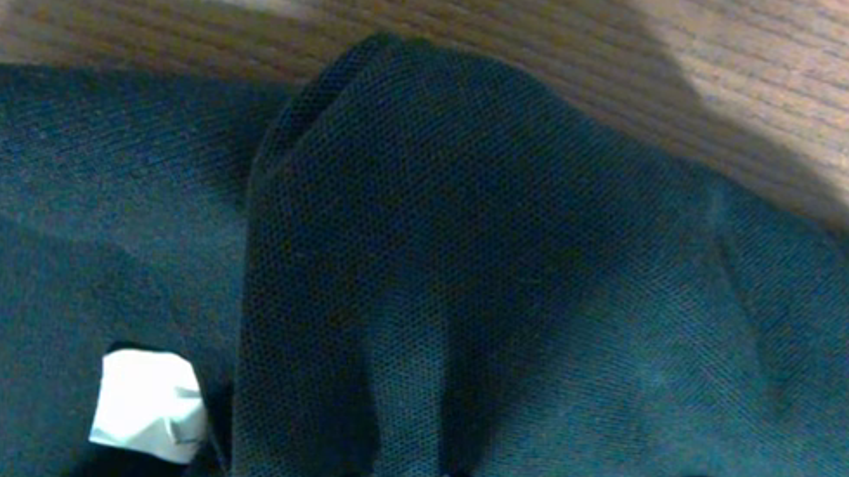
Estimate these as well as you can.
- the white tag distance from lens: 14.3 cm
- width (the white tag): 2.7 cm
